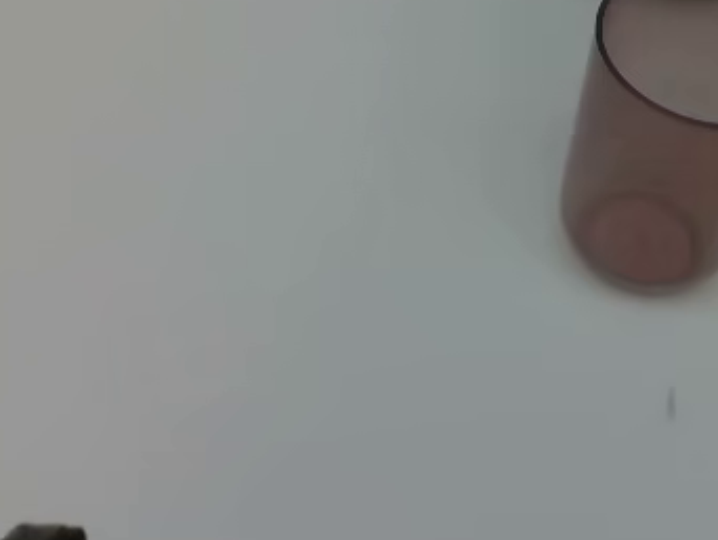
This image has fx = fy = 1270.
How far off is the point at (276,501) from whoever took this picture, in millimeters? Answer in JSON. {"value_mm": 383}
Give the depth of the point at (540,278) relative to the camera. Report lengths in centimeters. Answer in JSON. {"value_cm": 43.2}
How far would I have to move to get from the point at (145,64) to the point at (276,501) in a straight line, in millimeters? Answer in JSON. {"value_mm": 182}
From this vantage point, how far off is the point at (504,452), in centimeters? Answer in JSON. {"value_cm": 39.3}
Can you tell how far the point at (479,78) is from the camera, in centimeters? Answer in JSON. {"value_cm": 48.3}
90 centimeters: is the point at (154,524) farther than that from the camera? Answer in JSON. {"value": false}
